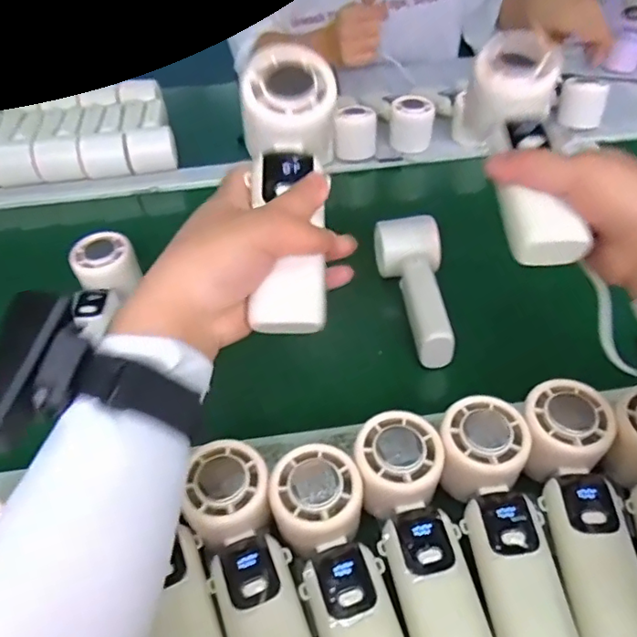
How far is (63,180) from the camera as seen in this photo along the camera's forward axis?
2.370 ft

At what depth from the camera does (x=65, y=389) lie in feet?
0.819

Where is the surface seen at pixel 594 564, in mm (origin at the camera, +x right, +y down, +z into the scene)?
(157, 139, 324)

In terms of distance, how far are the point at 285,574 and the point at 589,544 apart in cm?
17.6

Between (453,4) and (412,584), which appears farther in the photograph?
(453,4)

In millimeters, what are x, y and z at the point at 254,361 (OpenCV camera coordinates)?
(-57, 38, 505)

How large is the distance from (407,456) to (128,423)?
0.171m

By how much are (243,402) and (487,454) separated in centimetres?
22.9

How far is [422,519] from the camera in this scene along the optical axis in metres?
0.343

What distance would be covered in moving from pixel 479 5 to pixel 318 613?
96.7 centimetres

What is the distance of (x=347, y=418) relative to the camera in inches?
20.16

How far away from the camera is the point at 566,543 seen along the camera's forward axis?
1.095ft

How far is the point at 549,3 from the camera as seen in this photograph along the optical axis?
0.793 metres

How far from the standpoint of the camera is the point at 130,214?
0.753 meters

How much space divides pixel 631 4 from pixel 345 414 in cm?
101.0

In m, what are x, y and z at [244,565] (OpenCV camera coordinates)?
(-0.043, 0.141, 0.328)

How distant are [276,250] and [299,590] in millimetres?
194

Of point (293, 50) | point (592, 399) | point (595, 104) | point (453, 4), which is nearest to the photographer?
point (293, 50)

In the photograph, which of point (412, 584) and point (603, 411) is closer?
point (412, 584)

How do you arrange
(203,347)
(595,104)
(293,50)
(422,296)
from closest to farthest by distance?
(203,347) → (293,50) → (422,296) → (595,104)

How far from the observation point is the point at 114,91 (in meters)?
0.838

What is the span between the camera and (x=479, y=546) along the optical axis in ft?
1.098
